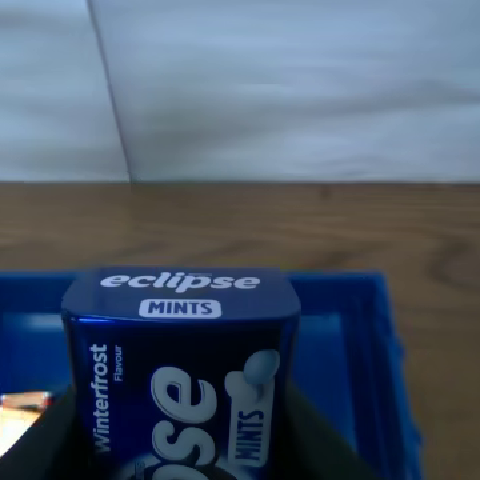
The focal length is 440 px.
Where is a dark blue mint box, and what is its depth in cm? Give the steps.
Location: (182, 332)
Opposite edges: (74, 373), (287, 373)
Span in pixels = 287 − 74 = 213 px
Actual span ≈ 3.0 cm
Depth = focal length × actual span / span in pixels = 440 × 3.0 / 213 = 6.2 cm
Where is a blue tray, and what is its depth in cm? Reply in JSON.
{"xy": [0, 347], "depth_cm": 34.3}
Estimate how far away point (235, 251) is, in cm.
39.3
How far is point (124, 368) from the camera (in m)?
0.06
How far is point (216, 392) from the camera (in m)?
0.06
